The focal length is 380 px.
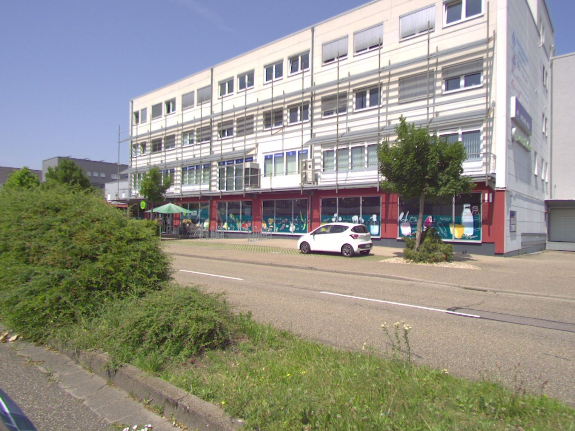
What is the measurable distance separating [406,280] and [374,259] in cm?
515

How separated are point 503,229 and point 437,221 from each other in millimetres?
3079

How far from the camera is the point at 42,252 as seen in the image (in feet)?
17.0

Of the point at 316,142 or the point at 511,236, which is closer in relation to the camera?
the point at 511,236

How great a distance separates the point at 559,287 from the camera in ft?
31.0

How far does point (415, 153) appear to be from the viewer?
14.0 m

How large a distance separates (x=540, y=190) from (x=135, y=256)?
2794 cm

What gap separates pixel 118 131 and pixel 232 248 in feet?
87.2

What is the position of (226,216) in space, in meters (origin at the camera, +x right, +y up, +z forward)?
(-4.95, -0.06, 30.70)

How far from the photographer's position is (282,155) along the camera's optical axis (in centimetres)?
2673

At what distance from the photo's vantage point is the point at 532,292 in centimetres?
901

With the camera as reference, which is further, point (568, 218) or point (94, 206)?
point (568, 218)

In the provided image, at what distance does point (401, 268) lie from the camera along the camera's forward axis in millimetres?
12957

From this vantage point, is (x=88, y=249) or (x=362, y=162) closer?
(x=88, y=249)

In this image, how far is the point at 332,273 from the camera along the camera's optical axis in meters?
12.6

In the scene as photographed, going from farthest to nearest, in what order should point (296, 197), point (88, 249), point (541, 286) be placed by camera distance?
point (296, 197)
point (541, 286)
point (88, 249)

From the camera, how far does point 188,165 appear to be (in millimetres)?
34442

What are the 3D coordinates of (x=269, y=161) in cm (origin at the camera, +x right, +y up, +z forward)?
(-132, 390, 2800)

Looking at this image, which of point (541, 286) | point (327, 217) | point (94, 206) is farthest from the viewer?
point (327, 217)

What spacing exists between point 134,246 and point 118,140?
39.4 m

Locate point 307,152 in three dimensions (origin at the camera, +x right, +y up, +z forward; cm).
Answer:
(137, 415, 2524)

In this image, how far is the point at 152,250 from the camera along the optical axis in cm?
579

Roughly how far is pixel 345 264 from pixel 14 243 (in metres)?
10.6
